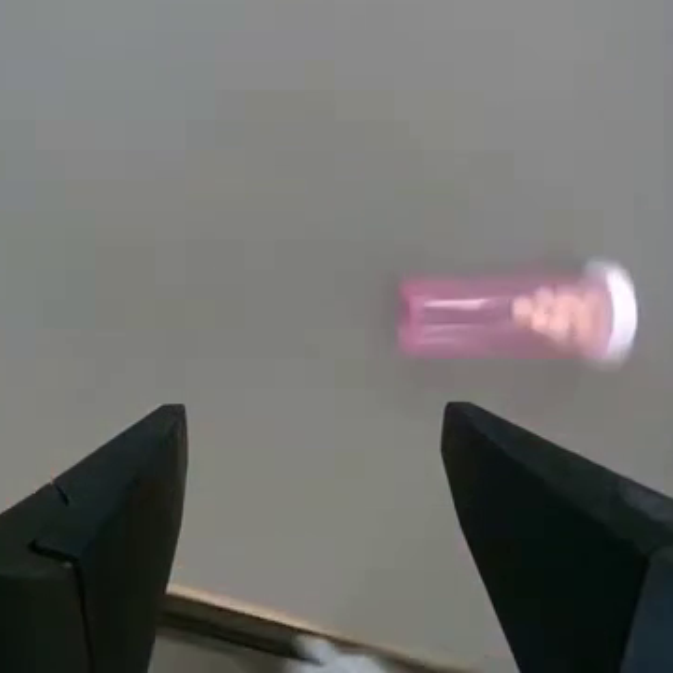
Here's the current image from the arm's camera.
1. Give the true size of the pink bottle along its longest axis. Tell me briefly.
around 6.5 cm
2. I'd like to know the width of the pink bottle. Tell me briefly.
roughly 2.4 cm
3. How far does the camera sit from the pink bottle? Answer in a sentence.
I'd say 17.9 cm.
